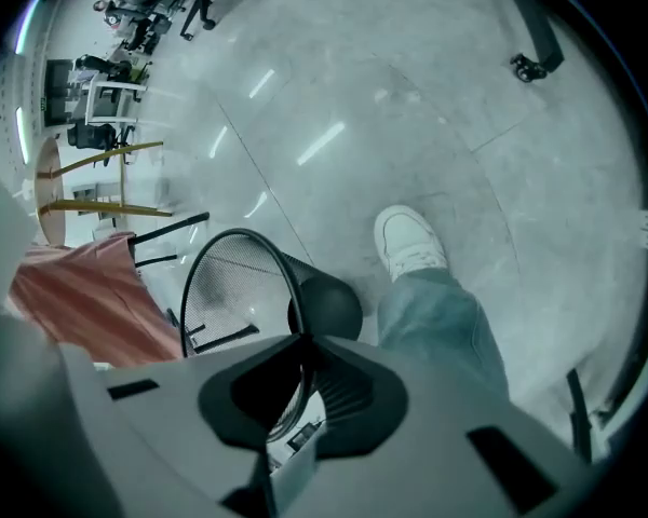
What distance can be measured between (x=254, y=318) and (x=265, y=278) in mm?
208

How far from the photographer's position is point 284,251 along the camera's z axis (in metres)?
0.426

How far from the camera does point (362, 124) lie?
265 millimetres

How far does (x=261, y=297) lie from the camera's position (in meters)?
0.520

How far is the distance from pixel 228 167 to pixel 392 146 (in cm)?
47.3

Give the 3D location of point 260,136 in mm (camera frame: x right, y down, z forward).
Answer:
(-164, -330, 357)

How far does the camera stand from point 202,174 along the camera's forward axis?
497 mm

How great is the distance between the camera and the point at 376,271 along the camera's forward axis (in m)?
0.341

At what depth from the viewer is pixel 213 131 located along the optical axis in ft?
1.375

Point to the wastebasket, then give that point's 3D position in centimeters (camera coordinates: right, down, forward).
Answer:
(265, 291), at (-19.1, 10.8, 50.6)

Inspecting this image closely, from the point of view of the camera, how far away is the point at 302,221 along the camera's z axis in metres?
0.379

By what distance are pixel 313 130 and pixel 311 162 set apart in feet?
0.245

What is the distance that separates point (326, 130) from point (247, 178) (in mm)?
257

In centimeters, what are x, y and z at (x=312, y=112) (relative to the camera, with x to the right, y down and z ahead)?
(-2.0, -32.6, 29.1)

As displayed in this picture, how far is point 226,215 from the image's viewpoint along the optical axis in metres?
0.491

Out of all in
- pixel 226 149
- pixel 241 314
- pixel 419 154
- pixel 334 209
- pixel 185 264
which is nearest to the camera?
pixel 419 154

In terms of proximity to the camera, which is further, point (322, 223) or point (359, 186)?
point (322, 223)

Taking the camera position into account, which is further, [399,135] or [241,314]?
[241,314]
